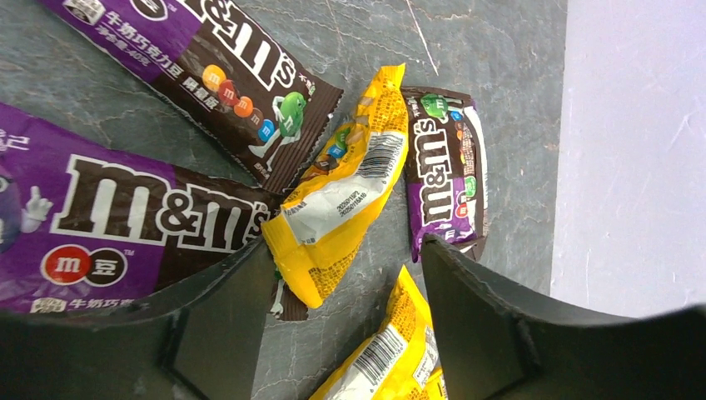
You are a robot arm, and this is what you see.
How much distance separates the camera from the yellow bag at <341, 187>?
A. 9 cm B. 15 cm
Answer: B.
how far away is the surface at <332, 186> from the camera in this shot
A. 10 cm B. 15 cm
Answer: B.
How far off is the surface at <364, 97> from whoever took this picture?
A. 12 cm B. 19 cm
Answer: B.
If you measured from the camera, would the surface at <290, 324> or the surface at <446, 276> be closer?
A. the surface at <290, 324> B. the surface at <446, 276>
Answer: B.
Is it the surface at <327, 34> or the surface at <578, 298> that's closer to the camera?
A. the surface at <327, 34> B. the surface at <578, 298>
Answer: A.
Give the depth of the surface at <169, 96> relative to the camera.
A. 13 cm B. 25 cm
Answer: A.
